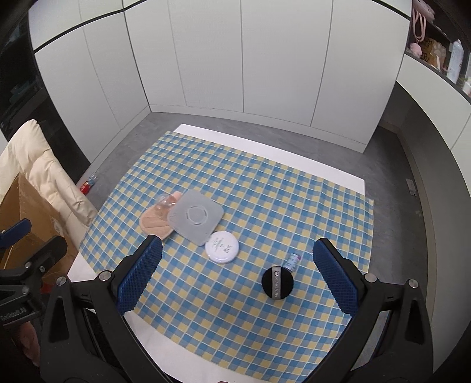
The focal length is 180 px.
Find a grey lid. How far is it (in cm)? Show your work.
Location: (196, 216)
Edges: (176, 203), (214, 229)
Size in the image = √((214 − 176)² + (229 − 203)²) = 46 px
Actual size ≈ 8.0 cm
Depth = focal length × actual size ÷ size in the image = 180 × 8.0 ÷ 46 = 31.3 cm
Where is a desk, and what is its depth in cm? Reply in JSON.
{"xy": [265, 153], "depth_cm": 43.5}
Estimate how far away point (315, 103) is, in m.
0.949
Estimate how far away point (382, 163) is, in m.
1.010
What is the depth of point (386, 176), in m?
0.947
